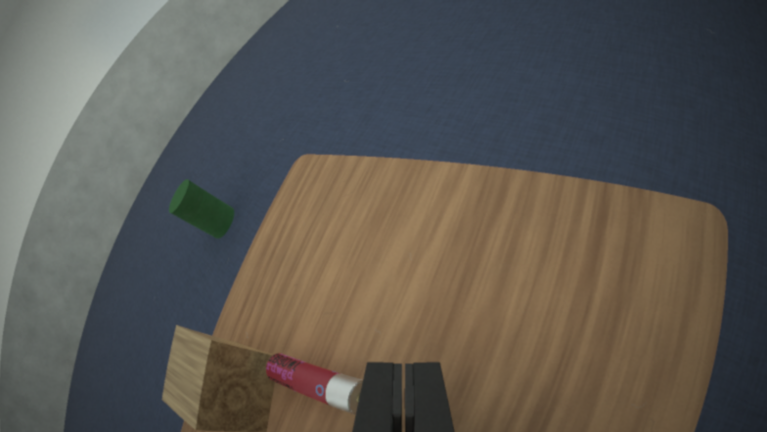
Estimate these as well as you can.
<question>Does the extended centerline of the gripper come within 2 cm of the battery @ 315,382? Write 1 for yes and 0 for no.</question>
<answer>0</answer>
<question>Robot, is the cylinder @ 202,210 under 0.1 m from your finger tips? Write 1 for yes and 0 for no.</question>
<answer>0</answer>
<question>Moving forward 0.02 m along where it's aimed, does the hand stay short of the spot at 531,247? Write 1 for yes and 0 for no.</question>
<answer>1</answer>
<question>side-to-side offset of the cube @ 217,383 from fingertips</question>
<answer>left: 81 mm</answer>
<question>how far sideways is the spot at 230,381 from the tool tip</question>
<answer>left: 78 mm</answer>
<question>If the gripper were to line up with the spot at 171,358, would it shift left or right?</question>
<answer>left</answer>
